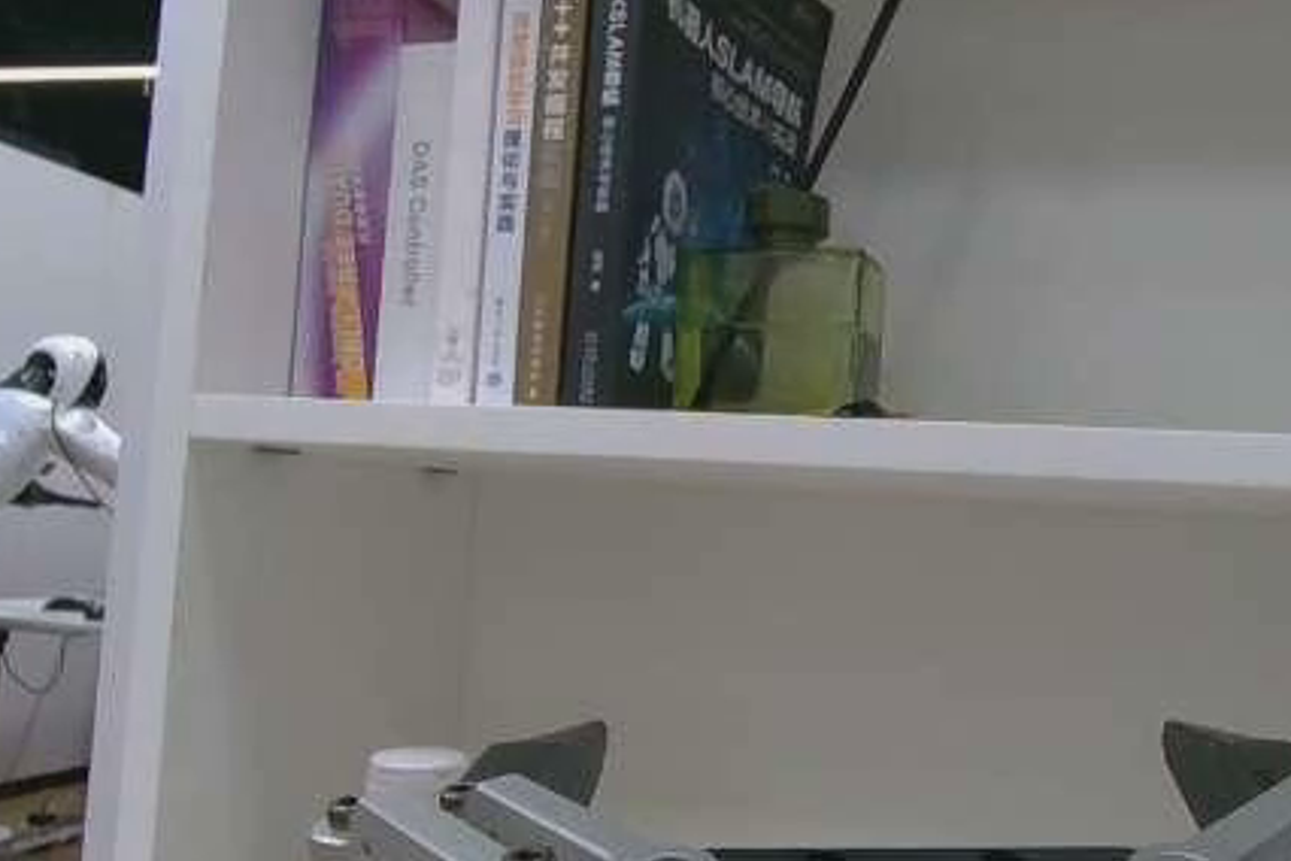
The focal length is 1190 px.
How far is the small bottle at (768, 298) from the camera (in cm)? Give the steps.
True size ≈ 9.4 cm
Edge pixels: (680, 295), (883, 303)
Apparent size = sqrt((883 - 680)^2 + (303 - 295)^2) = 203 px
Depth = focal length * true size / apparent size = 1190 * 9.4 / 203 = 55.1 cm
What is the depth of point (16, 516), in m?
3.738
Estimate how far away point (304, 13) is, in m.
0.528
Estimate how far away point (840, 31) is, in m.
0.672
